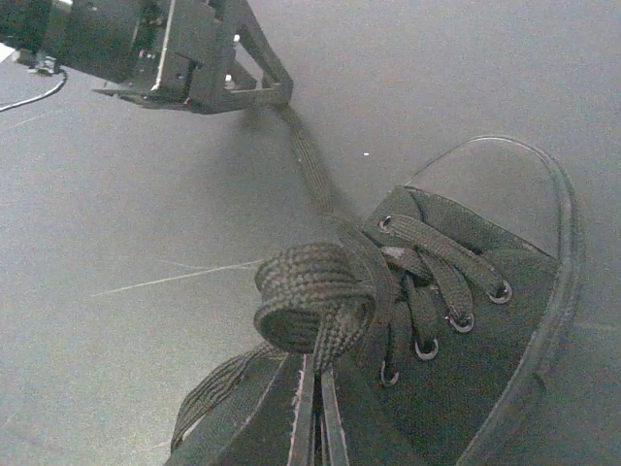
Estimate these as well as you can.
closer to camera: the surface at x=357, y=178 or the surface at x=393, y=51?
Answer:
The surface at x=357, y=178.
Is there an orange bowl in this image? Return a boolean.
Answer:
False
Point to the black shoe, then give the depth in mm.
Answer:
x=485, y=311, 127 mm
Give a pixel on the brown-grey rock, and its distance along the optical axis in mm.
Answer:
Not in view.
